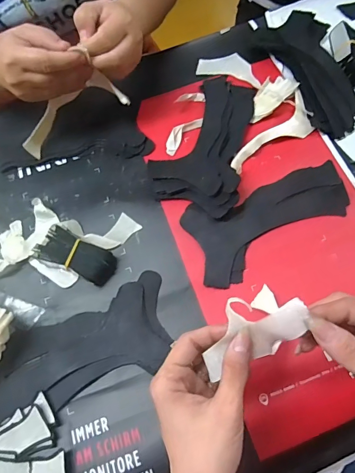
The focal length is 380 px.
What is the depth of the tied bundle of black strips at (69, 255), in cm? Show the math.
Edge pixels: (44, 241), (113, 275)
Actual size ≈ 8.7 cm
Size in the image = √((113 − 44)² + (275 − 241)²) = 77 px
Distance = focal length × actual size ÷ size in the image = 380 × 8.7 ÷ 77 = 42.9 cm
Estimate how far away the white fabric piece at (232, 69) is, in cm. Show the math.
Edge pixels: (196, 68), (261, 83)
Actual size ≈ 9.4 cm
Size in the image = √((261 − 196)² + (83 − 68)²) = 67 px
Distance = focal length × actual size ÷ size in the image = 380 × 9.4 ÷ 67 = 53.3 cm
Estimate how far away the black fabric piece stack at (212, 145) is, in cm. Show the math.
Edge pixels: (225, 78), (183, 199)
Actual size ≈ 16.2 cm
Size in the image = √((225 − 183)² + (199 − 78)²) = 128 px
Distance = focal length × actual size ÷ size in the image = 380 × 16.2 ÷ 128 = 48.1 cm
